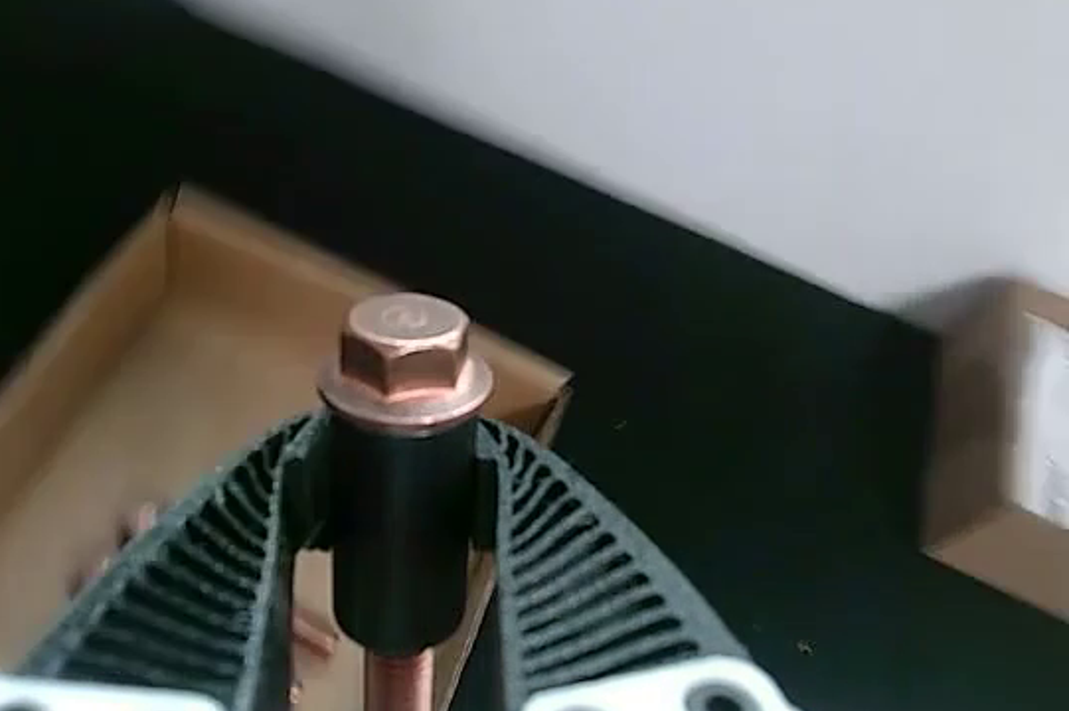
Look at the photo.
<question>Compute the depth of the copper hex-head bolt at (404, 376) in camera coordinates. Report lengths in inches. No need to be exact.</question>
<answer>Estimated at 4 in.</answer>
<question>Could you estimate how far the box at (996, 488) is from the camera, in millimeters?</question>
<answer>310 mm.</answer>
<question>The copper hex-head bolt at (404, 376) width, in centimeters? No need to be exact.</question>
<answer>Approximately 2 cm.</answer>
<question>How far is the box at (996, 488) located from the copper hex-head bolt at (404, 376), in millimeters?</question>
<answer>About 283 mm, straight-line.</answer>
